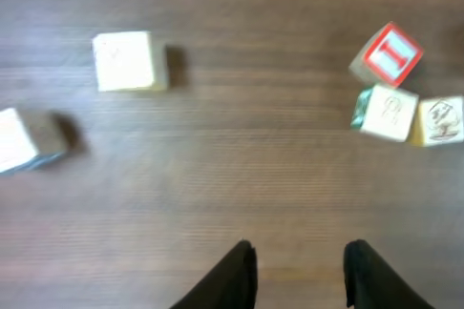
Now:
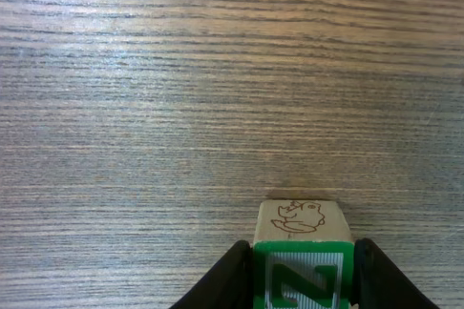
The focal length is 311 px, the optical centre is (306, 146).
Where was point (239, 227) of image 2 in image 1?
out of view
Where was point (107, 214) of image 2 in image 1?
out of view
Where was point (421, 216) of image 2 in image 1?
out of view
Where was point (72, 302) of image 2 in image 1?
out of view
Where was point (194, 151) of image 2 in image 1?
out of view
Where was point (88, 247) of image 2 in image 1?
out of view
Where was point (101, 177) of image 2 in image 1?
out of view
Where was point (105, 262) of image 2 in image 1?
out of view
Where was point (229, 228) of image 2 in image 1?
out of view
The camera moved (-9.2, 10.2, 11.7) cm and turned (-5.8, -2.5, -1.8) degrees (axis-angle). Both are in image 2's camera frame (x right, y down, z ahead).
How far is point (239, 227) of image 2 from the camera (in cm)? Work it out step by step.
In image 1: out of view, so can't triangulate
Estimated depth ~ 12.2 cm
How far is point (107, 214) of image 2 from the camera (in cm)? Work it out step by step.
In image 1: out of view, so can't triangulate
Estimated depth ~ 11.8 cm
